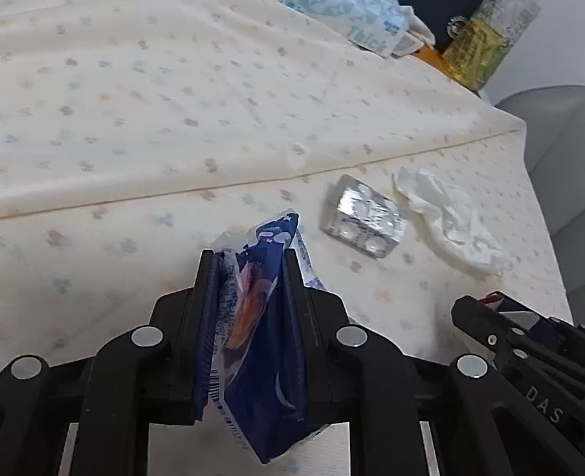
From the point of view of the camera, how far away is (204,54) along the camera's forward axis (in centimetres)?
26.5

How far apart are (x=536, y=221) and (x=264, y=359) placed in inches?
15.92

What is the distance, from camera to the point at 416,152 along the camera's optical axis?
331 millimetres

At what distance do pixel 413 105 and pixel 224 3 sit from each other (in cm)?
20.7

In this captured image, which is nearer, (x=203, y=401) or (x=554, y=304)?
(x=203, y=401)

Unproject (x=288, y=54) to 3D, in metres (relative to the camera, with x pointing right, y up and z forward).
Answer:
(-0.001, 0.156, 0.316)

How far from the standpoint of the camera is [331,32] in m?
0.376

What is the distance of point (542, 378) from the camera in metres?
0.123

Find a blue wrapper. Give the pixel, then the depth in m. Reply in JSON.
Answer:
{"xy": [263, 350], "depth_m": 0.107}

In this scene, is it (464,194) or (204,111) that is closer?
(204,111)

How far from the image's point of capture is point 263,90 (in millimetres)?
274

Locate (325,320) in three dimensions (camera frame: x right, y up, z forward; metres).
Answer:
(0.008, -0.020, 0.093)

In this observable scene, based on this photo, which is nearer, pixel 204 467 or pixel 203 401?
pixel 203 401

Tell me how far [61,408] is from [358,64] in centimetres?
36.8

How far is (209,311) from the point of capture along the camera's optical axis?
0.304 feet

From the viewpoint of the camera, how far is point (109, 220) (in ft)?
0.536

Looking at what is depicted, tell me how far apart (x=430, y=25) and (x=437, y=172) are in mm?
381

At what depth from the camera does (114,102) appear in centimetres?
19.9
